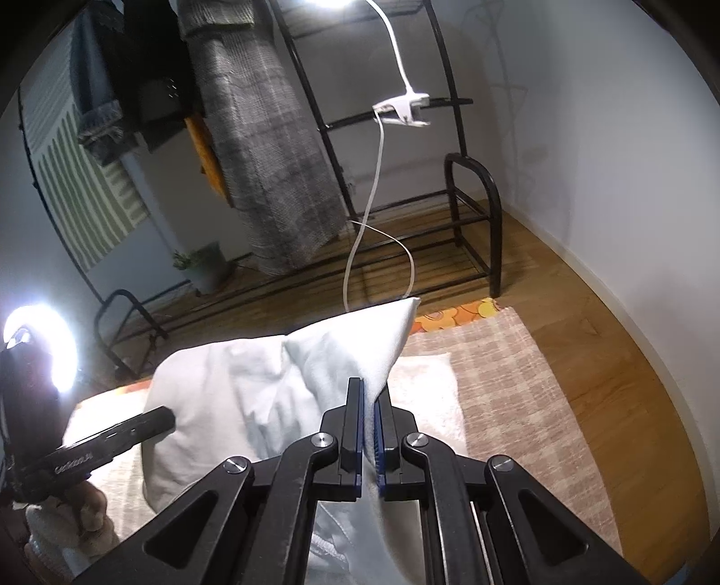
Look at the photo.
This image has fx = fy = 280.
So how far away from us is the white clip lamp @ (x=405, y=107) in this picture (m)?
0.426
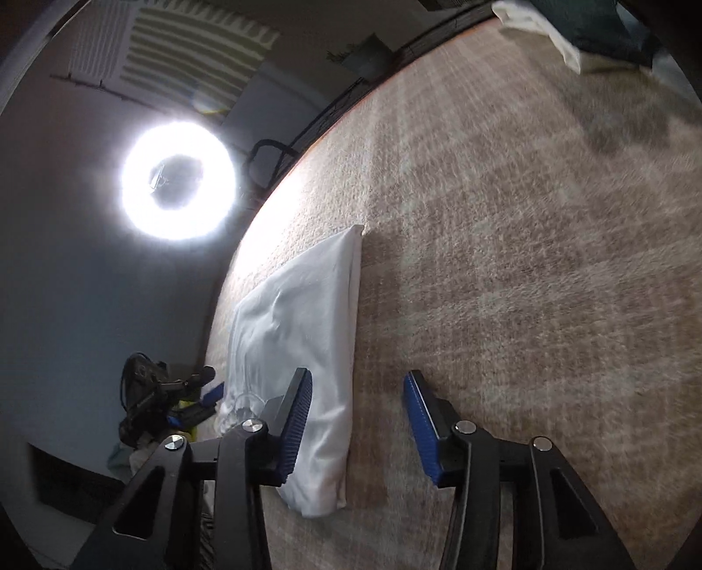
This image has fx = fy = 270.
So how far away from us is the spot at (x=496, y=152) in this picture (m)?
0.098
